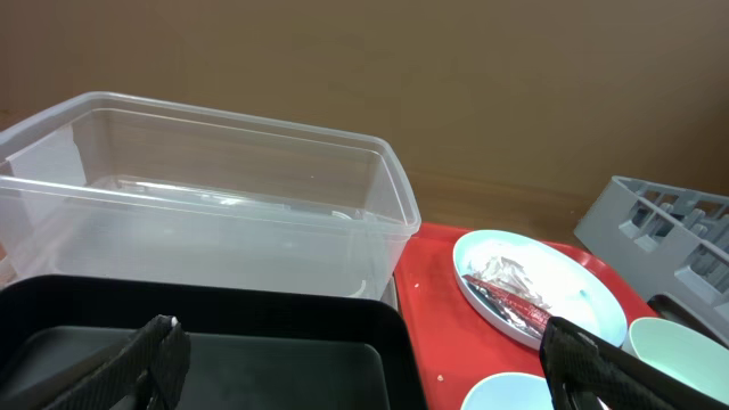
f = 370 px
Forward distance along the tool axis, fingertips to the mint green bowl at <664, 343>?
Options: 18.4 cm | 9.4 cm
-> 18.4 cm
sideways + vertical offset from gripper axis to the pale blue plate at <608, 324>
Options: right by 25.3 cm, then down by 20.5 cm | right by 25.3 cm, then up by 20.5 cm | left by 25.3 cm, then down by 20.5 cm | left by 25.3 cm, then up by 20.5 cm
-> right by 25.3 cm, then down by 20.5 cm
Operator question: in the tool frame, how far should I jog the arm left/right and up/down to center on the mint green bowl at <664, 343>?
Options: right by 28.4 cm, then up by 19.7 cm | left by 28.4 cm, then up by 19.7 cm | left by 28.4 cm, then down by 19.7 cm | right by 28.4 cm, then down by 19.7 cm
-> right by 28.4 cm, then down by 19.7 cm
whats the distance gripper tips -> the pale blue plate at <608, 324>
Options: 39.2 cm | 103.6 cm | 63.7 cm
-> 39.2 cm
